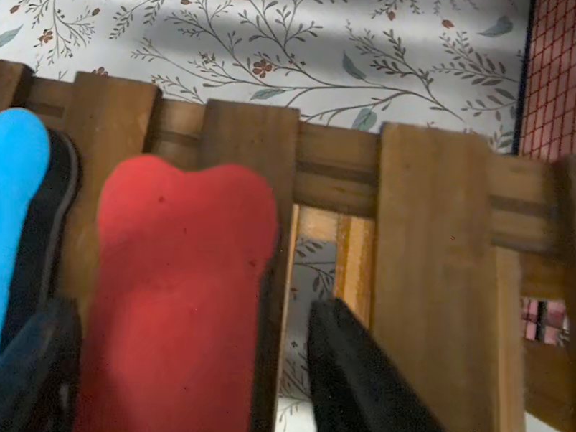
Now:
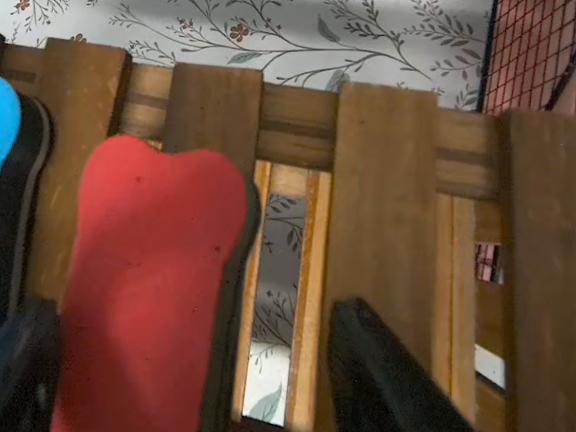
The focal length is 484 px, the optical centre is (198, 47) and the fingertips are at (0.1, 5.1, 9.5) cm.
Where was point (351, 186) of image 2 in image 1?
[397, 237]
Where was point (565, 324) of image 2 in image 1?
out of view
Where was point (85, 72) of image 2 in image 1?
[114, 107]
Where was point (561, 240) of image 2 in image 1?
out of view
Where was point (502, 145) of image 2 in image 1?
[562, 195]
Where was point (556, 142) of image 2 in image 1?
out of view
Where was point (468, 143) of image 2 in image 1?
[523, 192]
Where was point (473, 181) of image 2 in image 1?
[531, 234]
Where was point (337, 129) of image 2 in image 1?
[380, 173]
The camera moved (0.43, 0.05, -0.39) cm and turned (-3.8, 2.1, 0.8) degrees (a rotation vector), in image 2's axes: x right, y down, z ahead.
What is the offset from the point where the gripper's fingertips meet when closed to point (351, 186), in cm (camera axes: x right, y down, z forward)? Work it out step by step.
Same point in image 1: (397, 237)
Lens distortion: small
Corrected for the turn = (397, 237) rotated by (3.8, -2.1, -0.8) degrees = (375, 196)
Parallax in x = 375 - 351 = 24 px
Pixels from centre = 375 - 198 = 177 px
Depth = (focal length × move right - pixels from centre × move ahead) / parallax = (484 × 0.43 - 177 × (-0.39)) / 24 = (208.12 - (-69.03)) / 24 = 277.15 / 24 = 11.5 cm
Right of the camera ≈ 3.6 cm
Down from the camera ≈ 3.1 cm
From the fingertips = (right, down, depth) - fingertips = (3.6, 3.1, 11.5) - (0.1, 5.1, 9.5) = (3.5, -2.0, 2.0) cm
Between the fingers? no
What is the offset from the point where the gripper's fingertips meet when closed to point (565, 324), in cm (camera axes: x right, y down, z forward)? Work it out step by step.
Same point in image 1: out of view, so can't triangulate
Depth by eye ≈ 10.1 cm
Right of the camera ≈ 7.7 cm
Down from the camera ≈ 5.4 cm
From the fingertips = (right, down, depth) - fingertips = (7.7, 5.4, 10.1) - (0.1, 5.1, 9.5) = (7.6, 0.3, 0.6) cm
Between the fingers? no
